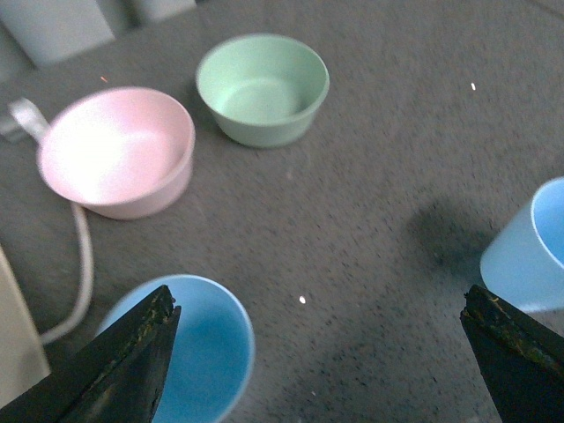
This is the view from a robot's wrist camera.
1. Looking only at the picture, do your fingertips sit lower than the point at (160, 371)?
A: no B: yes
A
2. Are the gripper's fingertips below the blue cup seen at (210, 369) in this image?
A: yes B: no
B
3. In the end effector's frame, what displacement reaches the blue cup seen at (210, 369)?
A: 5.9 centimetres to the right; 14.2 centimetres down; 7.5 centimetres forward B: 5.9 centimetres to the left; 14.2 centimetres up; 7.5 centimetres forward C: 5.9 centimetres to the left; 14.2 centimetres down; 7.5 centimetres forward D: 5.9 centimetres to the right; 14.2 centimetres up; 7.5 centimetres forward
C
